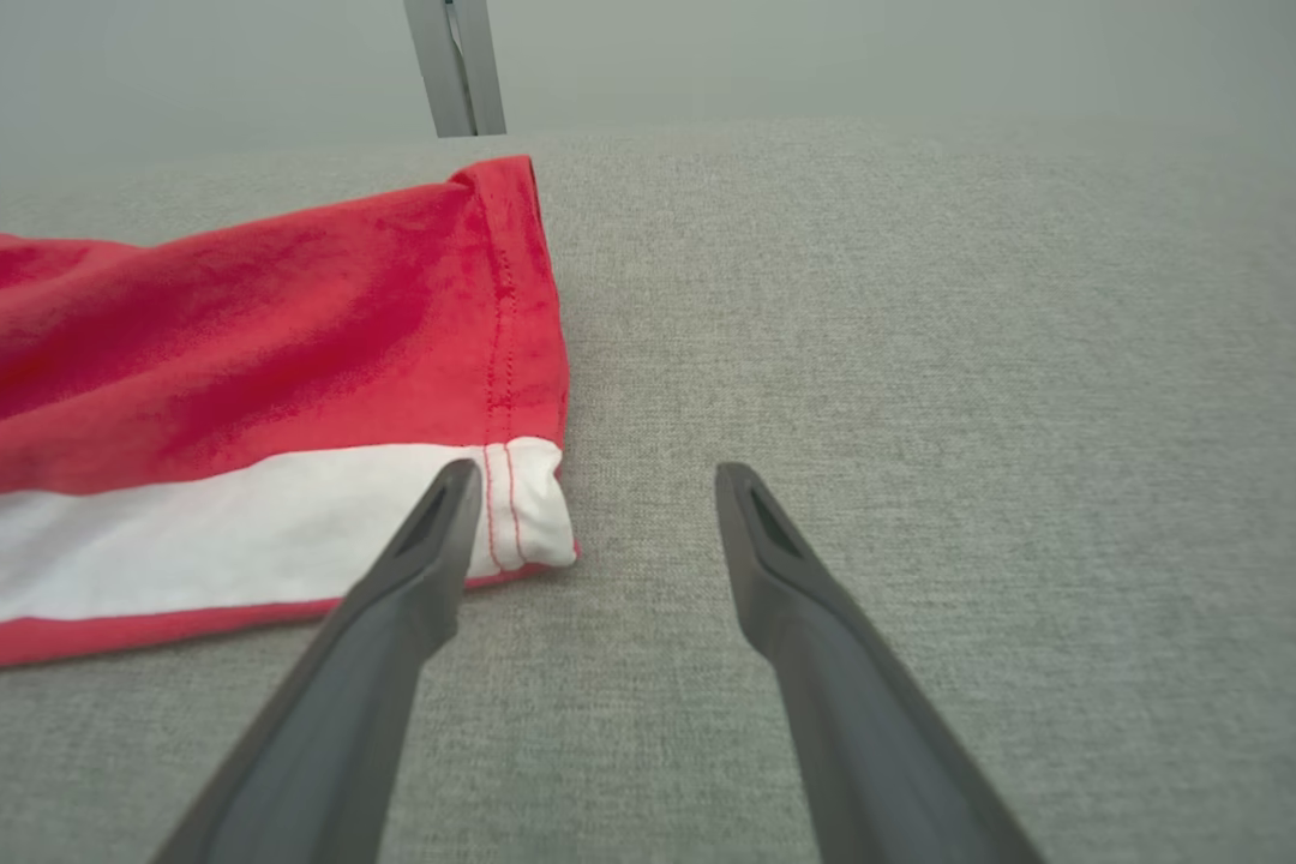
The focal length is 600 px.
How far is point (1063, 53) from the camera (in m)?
0.544
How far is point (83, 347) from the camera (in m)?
0.141
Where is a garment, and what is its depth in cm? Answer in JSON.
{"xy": [137, 433], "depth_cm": 13.9}
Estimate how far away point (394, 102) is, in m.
0.617
